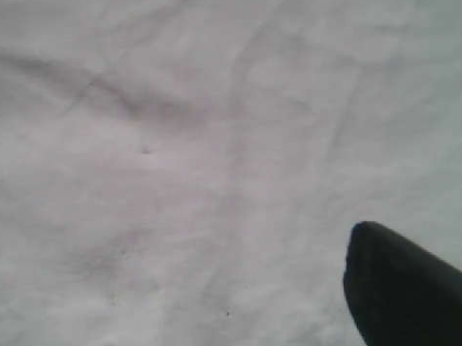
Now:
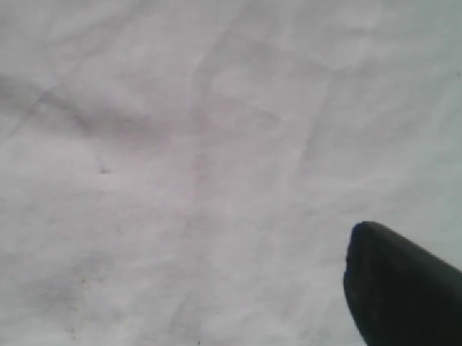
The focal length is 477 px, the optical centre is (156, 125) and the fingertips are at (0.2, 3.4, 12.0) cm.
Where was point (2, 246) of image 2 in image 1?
[51, 217]
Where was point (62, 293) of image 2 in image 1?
[104, 262]
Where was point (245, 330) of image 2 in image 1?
[270, 303]
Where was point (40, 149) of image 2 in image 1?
[89, 129]
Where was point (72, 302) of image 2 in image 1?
[112, 271]
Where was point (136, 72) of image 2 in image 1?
[179, 60]
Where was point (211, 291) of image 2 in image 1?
[240, 266]
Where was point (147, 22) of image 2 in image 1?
[191, 15]
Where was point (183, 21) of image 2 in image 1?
[225, 15]
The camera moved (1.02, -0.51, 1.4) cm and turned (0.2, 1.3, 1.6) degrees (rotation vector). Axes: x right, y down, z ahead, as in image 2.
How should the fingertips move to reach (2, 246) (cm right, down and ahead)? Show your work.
Match in image 1: (51, 217)
Lens distortion: small
With the camera's turn undone = (51, 217) rotated by (-0.2, -1.3, -1.6) degrees = (42, 222)
Disparity in x = 42 - 2 = 40 px
Pixels from centre = 42 - 156 = -114 px
Depth = (focal length * move right - pixels from centre * move ahead) / disparity = (477 * 1.02 - (-114) * 1.4) / 40 = (486.54 - (-159.6)) / 40 = 646.14 / 40 = 16.2 cm
Right of the camera = (x - centre x) * depth / focal length = (2 - 156) * 16.2 / 477 = -5.2 cm
Down from the camera = (y - centre y) * depth / focal length = (246 - 125) * 16.2 / 477 = 4.1 cm
From the fingertips = (right, down, depth) - fingertips = (-5.2, 4.1, 16.2) - (0.2, 3.4, 12.0) = (-5.4, 0.7, 4.2) cm
Between the fingers? no
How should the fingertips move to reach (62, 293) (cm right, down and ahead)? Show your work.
Match in image 1: (104, 262)
Lens distortion: small
With the camera's turn undone = (104, 262) rotated by (-0.2, -1.3, -1.6) degrees = (97, 266)
Disparity in x = 97 - 62 = 35 px
Pixels from centre = 97 - 156 = -59 px
Depth = (focal length * move right - pixels from centre * move ahead) / disparity = (477 * 1.02 - (-59) * 1.4) / 35 = (486.54 - (-82.6)) / 35 = 569.14 / 35 = 16.3 cm
Right of the camera = (x - centre x) * depth / focal length = (62 - 156) * 16.3 / 477 = -3.2 cm
Down from the camera = (y - centre y) * depth / focal length = (293 - 125) * 16.3 / 477 = 5.7 cm
From the fingertips = (right, down, depth) - fingertips = (-3.2, 5.7, 16.3) - (0.2, 3.4, 12.0) = (-3.4, 2.3, 4.3) cm
Between the fingers? no
